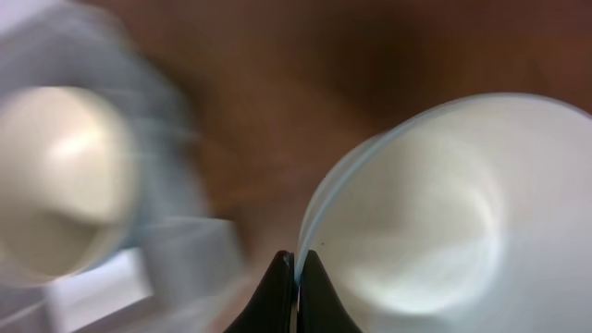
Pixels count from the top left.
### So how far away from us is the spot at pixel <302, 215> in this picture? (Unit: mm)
About 309 millimetres

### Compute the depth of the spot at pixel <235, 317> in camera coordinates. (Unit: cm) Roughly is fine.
About 31 centimetres

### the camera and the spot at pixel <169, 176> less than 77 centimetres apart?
Yep

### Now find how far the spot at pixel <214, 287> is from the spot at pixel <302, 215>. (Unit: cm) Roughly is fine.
About 12 centimetres

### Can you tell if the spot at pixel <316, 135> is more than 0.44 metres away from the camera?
Nope

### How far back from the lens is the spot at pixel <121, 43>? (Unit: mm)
About 379 millimetres

